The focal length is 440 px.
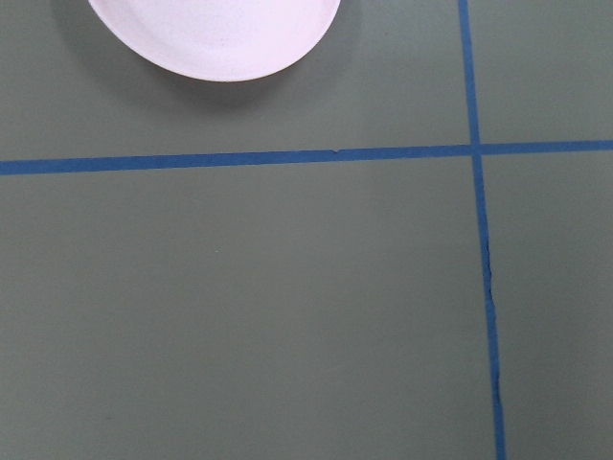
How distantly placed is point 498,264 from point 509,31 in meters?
0.220

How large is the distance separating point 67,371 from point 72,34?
0.804 ft

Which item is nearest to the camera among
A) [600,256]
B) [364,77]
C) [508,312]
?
[364,77]

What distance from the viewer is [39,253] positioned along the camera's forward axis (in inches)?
12.40

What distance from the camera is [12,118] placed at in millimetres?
314

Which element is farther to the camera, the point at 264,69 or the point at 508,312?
the point at 508,312

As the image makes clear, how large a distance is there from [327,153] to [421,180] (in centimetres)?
8.9

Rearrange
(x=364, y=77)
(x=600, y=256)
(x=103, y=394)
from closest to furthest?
(x=103, y=394) → (x=364, y=77) → (x=600, y=256)

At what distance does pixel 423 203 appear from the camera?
389mm

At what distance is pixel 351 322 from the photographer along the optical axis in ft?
1.210

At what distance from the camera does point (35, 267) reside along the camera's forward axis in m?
0.314

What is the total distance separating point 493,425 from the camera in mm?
397

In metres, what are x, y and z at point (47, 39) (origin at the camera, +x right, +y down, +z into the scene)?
(-0.188, -0.139, 0.321)

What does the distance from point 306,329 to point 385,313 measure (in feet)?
0.227

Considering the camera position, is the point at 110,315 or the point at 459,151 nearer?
the point at 110,315

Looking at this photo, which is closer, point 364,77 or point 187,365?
point 187,365

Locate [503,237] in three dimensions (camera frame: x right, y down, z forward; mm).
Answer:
(180, 5, 407)

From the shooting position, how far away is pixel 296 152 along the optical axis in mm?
363

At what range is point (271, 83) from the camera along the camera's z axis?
1.179ft

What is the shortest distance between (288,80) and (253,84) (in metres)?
0.029

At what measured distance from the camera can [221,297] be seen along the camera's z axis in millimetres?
344

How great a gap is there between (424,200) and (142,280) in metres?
0.241

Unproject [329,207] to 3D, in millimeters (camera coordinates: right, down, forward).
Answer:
(19, -20, 368)
